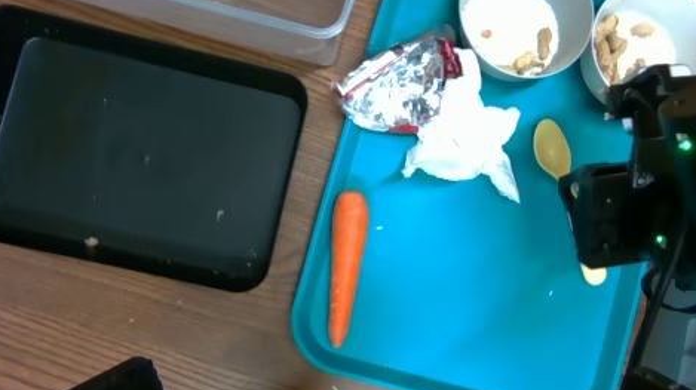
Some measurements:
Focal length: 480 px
If pixels are streamed from the bottom row upward, does the foil wrapper at pixel [401, 80] arrive before the carrot at pixel [346, 263]?
[A] no
[B] yes
A

After spinning the image half a turn, is the black tray at pixel [122, 147] on the left-hand side?
[A] no
[B] yes
A

